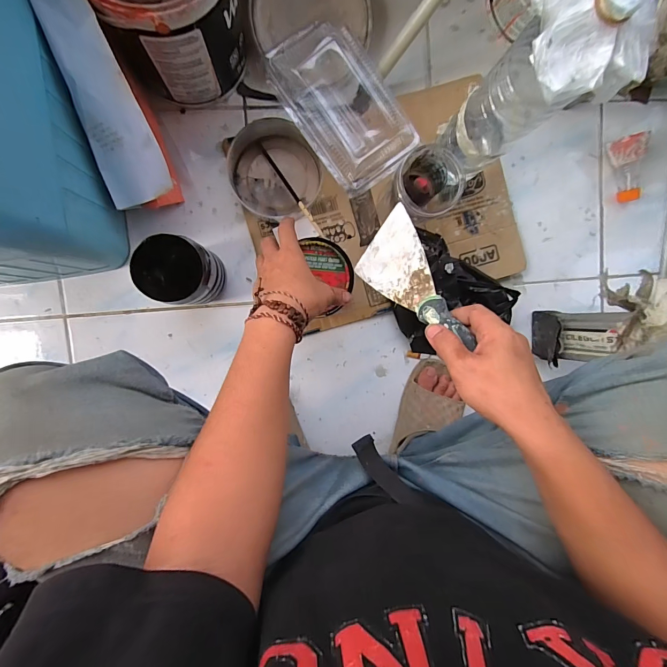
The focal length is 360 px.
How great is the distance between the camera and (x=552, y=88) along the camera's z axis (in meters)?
0.303

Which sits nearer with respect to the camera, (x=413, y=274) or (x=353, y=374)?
(x=413, y=274)

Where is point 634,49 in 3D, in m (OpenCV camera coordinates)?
(0.249, -0.235, 0.295)

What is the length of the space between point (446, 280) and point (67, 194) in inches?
19.23

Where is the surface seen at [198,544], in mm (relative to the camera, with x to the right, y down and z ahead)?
(-84, 132, 222)

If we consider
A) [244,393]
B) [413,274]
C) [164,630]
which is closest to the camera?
[164,630]

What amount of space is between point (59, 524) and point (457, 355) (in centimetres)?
31.0

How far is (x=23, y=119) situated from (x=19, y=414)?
1.050 feet

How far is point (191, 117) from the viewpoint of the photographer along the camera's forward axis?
0.556m

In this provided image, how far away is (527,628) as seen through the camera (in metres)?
0.195

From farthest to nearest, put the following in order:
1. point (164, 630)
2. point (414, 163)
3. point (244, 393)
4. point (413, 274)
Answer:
1. point (414, 163)
2. point (413, 274)
3. point (244, 393)
4. point (164, 630)

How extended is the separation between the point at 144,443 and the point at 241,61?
567 millimetres

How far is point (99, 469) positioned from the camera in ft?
0.784

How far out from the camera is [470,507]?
1.115 ft

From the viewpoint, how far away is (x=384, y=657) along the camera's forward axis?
0.163 meters

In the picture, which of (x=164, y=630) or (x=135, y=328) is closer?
(x=164, y=630)

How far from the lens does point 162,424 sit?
0.274 metres

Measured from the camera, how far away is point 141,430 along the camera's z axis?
263 mm

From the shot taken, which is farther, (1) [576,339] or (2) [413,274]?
(1) [576,339]

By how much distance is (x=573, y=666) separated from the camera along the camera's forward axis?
172 millimetres

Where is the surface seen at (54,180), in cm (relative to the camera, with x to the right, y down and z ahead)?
(-30.8, -16.8, 39.3)

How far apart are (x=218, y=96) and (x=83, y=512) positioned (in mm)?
568

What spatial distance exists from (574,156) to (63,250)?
0.792 m
